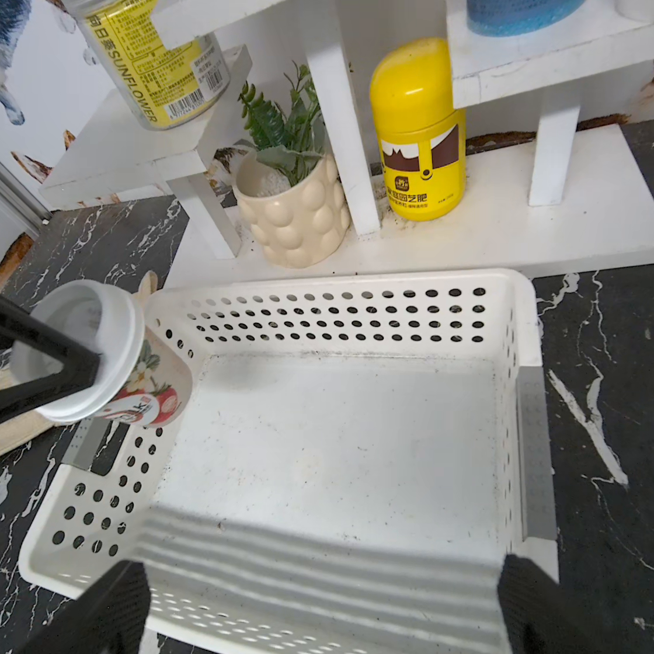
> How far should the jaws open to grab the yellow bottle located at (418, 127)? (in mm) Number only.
68
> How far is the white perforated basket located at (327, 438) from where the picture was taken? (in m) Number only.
0.309
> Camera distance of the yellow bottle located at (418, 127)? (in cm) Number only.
30.2
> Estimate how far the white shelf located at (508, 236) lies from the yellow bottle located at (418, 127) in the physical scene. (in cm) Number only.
11.5
